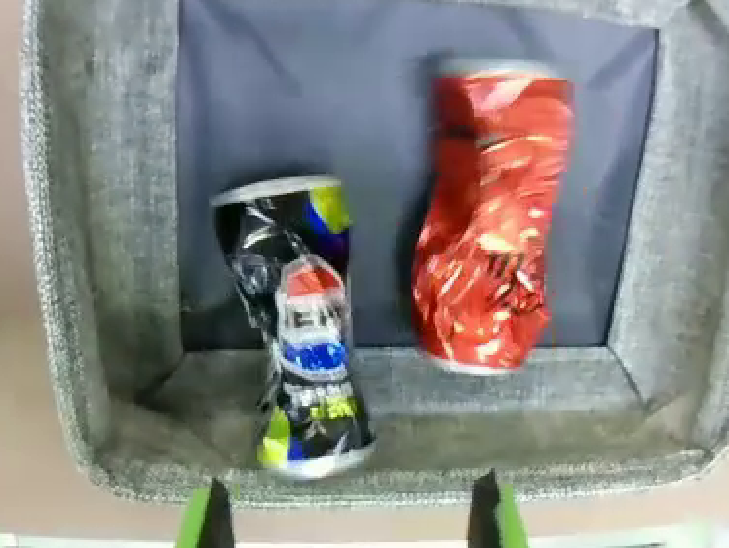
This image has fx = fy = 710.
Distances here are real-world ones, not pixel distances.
the point at <632, 90> ↔ the point at <114, 153> distance	225mm
the point at <492, 344> observed depth	285mm
the point at <492, 344> to the point at <345, 385> straight line	64mm
real distance the point at <227, 182> to the point at <702, 145>	212mm
viewer distance to the point at <632, 90>	298mm
camera-to-point at <262, 133> distance	285mm
